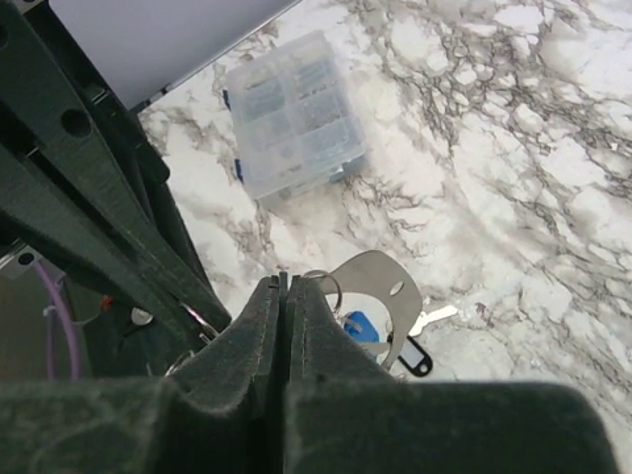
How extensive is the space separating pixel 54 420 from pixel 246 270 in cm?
52.0

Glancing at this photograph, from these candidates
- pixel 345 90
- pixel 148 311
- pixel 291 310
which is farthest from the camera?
pixel 345 90

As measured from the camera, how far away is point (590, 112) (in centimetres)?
49.2

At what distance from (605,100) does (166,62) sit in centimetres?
59.6

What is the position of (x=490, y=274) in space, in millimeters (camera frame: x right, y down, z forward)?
(154, 33, 455)

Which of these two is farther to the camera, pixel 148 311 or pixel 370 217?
pixel 370 217

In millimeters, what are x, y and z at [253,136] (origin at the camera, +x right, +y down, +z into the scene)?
(-70, -113, 577)

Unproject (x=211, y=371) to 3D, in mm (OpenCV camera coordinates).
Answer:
(-16, 21, 80)

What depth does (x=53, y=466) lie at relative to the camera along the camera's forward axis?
1.21 inches

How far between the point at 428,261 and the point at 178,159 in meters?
0.360

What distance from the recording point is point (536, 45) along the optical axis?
1.804 ft

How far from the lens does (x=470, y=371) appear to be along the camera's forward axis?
16.69 inches

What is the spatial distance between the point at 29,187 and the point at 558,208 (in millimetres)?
431

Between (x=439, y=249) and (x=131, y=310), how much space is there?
1.115 ft

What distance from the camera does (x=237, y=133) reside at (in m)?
0.587

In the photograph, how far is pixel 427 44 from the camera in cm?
60.7

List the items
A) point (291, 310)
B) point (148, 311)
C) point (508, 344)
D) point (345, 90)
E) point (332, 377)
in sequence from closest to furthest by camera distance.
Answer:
point (332, 377) → point (291, 310) → point (148, 311) → point (508, 344) → point (345, 90)

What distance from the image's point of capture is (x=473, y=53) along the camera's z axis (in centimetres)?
57.6

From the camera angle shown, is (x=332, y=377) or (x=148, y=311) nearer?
(x=332, y=377)

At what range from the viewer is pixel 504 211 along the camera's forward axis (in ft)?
1.565

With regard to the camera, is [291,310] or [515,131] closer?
[291,310]

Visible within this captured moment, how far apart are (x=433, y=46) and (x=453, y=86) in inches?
2.78

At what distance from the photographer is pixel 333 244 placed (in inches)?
20.69
